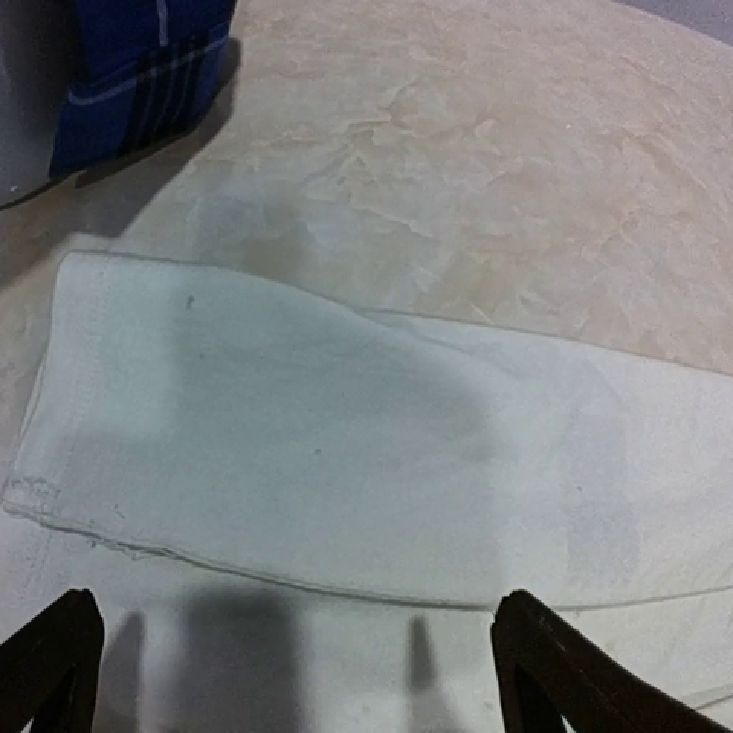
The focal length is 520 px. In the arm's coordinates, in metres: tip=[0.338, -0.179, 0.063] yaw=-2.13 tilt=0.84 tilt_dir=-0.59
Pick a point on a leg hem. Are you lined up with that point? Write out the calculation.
Leg hem: pixel (61, 390)
Going straight down, the gripper lands at: (289, 606)
Offset right in the image ≈ -0.083 m
Offset up in the image ≈ 0.070 m
Image right, in the arm's axes = (cos(yaw), sin(yaw)) = (cos(-2.13), sin(-2.13)) = (-0.531, -0.848)
Image up, in the arm's axes = (-sin(yaw), cos(yaw)) = (0.848, -0.531)
Move = offset right × image right + offset up × image up = -0.083 × (-0.531, -0.848) + 0.070 × (0.848, -0.531) = (0.103, 0.033) m
Target = tip + move = (0.338, -0.179) + (0.103, 0.033) = (0.441, -0.146) m
Length of the move = √(0.103² + 0.033²) = 0.108 m
Lined up (within 0.02 m)? 0.108 ≥ 0.02, so no
